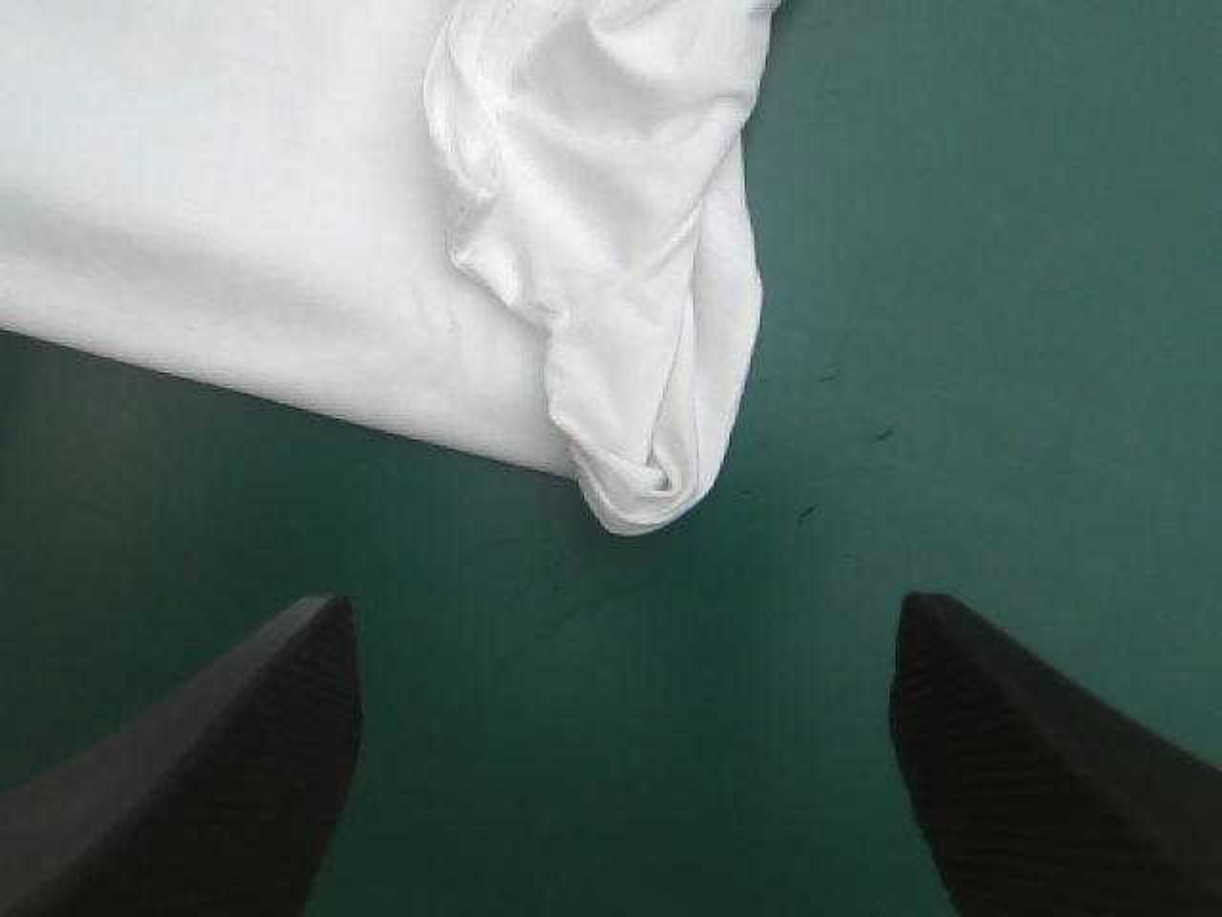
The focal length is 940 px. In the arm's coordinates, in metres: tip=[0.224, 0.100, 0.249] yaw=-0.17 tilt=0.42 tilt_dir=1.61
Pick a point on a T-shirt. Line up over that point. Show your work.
T-shirt: pixel (440, 220)
Where the gripper would land: (659, 545)
Offset right in the image ≈ -0.067 m
Offset up in the image ≈ 0.096 m
Image right, in the arm's axes = (cos(yaw), sin(yaw)) = (cos(-0.17), sin(-0.17)) = (0.986, -0.169)
Image up, in the arm's axes = (-sin(yaw), cos(yaw)) = (0.169, 0.986)
Move = offset right * image right + offset up * image up = -0.067 * (0.986, -0.169) + 0.096 * (0.169, 0.986) = (-0.050, 0.106) m
Target = tip + move = (0.224, 0.100) + (-0.050, 0.106) = (0.174, 0.206) m
Distance to move = sqrt((-0.050)^2 + 0.106^2) = 0.117 m
Lined up to begin with (within 0.02 m)? 0.117 >= 0.02, so no
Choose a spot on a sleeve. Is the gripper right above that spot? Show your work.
Sleeve: pixel (587, 119)
Where the gripper would land: (659, 545)
Offset right in the image ≈ -0.023 m
Offset up in the image ≈ 0.123 m
Image right, in the arm's axes = (cos(yaw), sin(yaw)) = (cos(-0.17), sin(-0.17)) = (0.986, -0.169)
Image up, in the arm's axes = (-sin(yaw), cos(yaw)) = (0.169, 0.986)
Move = offset right * image right + offset up * image up = -0.023 * (0.986, -0.169) + 0.123 * (0.169, 0.986) = (-0.002, 0.125) m
Target = tip + move = (0.224, 0.100) + (-0.002, 0.125) = (0.222, 0.225) m
Distance to move = sqrt((-0.002)^2 + 0.125^2) = 0.125 m
Lined up (within 0.02 m)? 0.125 >= 0.02, so no
